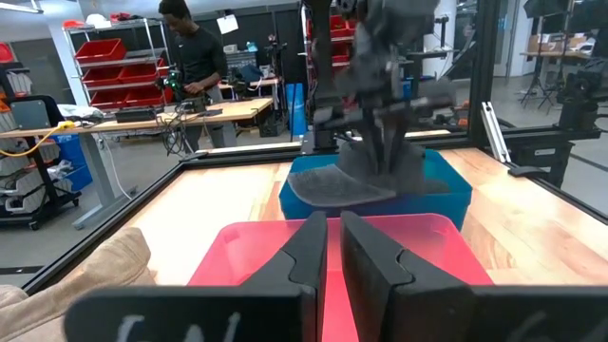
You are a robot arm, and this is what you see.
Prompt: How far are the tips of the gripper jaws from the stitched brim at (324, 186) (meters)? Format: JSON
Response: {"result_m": 0.287}

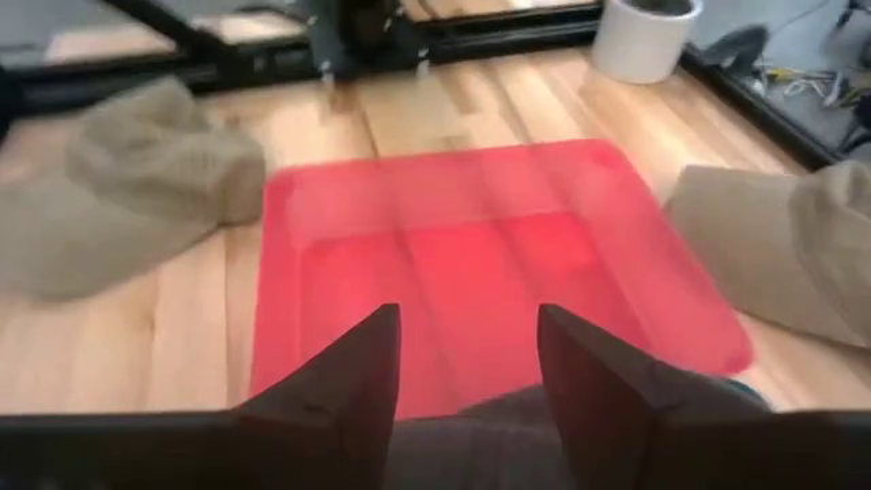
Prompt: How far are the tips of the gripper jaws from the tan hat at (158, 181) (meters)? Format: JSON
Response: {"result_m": 0.301}

